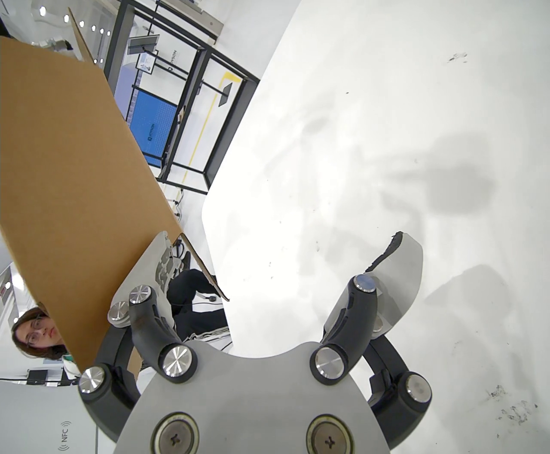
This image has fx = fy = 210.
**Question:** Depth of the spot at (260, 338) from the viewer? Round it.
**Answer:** about 32 cm

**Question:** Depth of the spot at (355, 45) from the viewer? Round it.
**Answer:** about 25 cm

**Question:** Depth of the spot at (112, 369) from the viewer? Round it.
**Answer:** about 7 cm

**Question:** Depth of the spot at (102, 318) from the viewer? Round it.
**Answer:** about 10 cm

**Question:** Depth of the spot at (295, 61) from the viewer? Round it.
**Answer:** about 35 cm

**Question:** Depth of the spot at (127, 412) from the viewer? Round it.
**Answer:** about 6 cm

